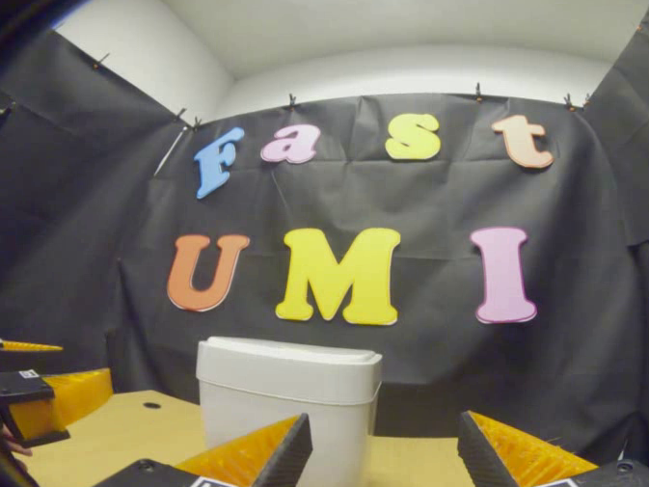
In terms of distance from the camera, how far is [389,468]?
46.2cm

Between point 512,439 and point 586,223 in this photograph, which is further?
point 586,223

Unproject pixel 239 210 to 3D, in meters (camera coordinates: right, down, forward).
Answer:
(-0.307, -0.138, 1.074)

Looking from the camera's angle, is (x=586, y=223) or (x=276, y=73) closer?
(x=586, y=223)

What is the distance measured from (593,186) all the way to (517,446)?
3.230ft

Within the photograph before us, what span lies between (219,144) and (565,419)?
1726 millimetres

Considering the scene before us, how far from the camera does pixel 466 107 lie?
0.993m

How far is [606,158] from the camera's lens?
65.1 cm

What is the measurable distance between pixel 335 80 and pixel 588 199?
1.759 metres

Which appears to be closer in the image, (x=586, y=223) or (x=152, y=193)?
(x=586, y=223)

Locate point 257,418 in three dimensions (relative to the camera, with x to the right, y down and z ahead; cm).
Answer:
(-7.6, 18.7, 25.2)

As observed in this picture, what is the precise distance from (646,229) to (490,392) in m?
0.689

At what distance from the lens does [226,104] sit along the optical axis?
2137 mm

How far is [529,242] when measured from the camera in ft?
2.290

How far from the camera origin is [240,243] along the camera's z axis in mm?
1010

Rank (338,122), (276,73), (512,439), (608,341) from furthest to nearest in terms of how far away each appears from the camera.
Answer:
(276,73) > (338,122) > (608,341) > (512,439)

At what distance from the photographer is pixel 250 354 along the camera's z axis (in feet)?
0.906

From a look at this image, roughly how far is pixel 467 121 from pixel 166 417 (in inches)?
57.15

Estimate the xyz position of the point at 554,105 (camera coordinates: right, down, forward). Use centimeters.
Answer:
(82.0, -66.3, 82.5)

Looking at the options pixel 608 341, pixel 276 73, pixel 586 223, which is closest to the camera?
pixel 608 341

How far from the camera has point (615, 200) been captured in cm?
61.1

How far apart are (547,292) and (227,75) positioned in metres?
2.837

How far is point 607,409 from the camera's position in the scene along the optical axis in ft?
1.411
